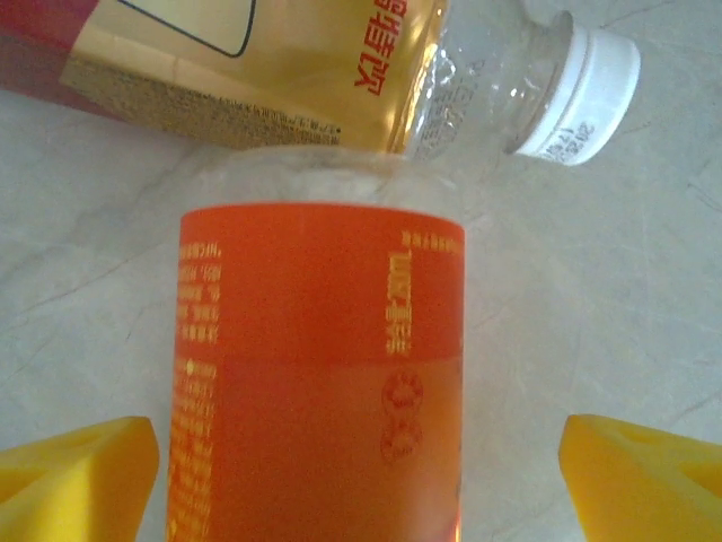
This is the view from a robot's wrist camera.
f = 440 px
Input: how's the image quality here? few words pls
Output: Soft and a bit grainy
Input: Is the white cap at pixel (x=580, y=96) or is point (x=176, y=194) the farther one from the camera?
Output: point (x=176, y=194)
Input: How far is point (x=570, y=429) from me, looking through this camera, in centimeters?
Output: 9.0
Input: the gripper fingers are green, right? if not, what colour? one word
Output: Yellow
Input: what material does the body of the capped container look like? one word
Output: Plastic
